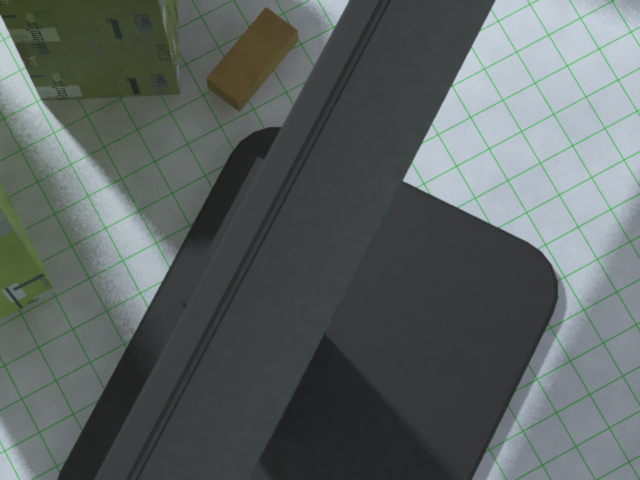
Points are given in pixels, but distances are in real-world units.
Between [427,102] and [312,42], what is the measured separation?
223mm

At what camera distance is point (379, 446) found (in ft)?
3.017

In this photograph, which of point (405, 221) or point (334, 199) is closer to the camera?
point (334, 199)

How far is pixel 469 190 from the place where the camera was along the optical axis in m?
0.957

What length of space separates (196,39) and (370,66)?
435 mm

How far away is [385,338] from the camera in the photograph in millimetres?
931

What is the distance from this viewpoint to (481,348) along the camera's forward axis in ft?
3.049

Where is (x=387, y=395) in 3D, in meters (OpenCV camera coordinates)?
(0.031, 0.072, 0.925)

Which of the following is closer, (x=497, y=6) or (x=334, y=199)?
(x=334, y=199)

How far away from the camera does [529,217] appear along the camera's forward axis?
95.4 centimetres

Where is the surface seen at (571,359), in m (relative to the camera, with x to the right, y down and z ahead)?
(0.118, 0.056, 0.938)

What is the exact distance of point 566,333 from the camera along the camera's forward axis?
94.1cm

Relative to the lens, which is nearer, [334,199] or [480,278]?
[334,199]

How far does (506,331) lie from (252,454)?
212 mm

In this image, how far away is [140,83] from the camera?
3.107 ft

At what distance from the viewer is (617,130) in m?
0.963

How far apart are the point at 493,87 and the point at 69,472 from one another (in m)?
0.273
